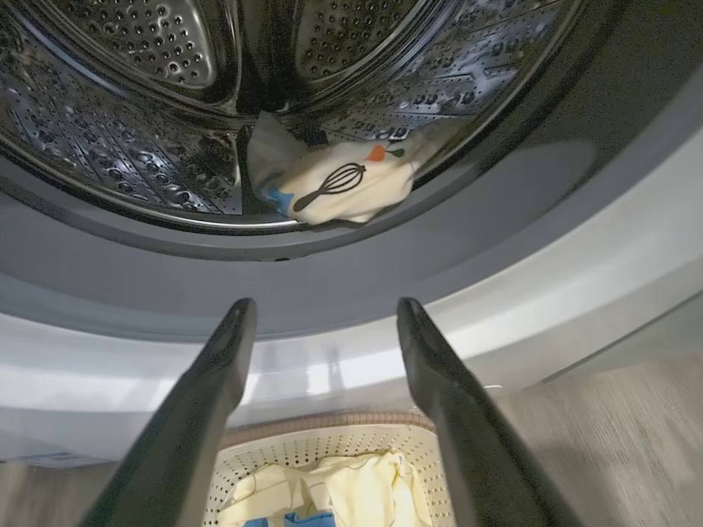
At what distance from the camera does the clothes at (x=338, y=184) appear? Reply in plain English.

I'd estimate 246mm.

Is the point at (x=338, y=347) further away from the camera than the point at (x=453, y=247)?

Yes

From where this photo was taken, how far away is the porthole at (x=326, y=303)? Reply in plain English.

The porthole at (x=326, y=303) sits about 233mm away.

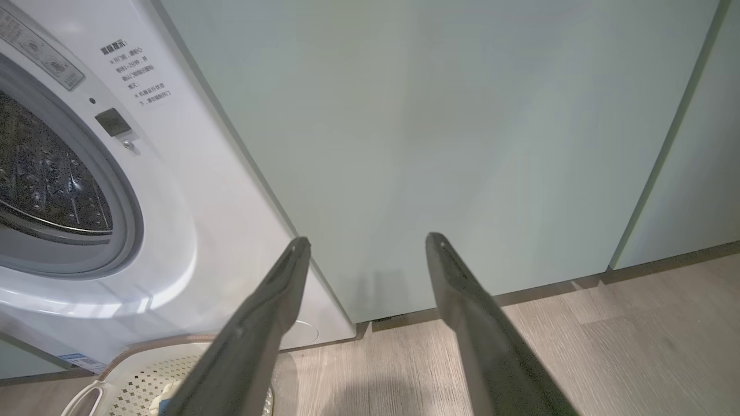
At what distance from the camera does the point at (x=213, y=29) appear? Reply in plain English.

I'd estimate 196mm.

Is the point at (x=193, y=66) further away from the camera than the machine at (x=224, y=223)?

No

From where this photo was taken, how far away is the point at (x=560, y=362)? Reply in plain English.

The point at (x=560, y=362) sits about 437mm away.

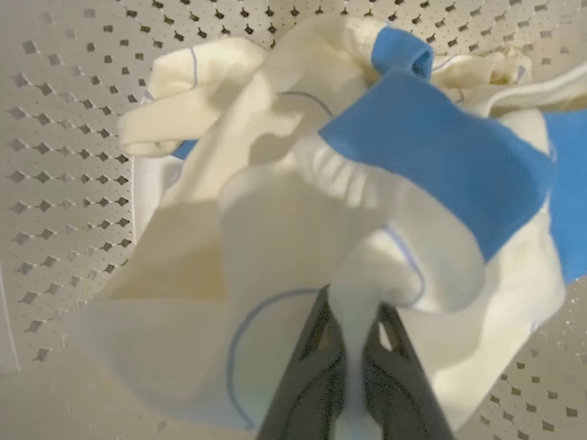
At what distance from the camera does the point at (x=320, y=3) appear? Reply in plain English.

I'd estimate 192mm.

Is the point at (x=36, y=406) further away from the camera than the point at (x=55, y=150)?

No

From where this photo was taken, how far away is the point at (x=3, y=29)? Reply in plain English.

The point at (x=3, y=29) sits about 195mm away.

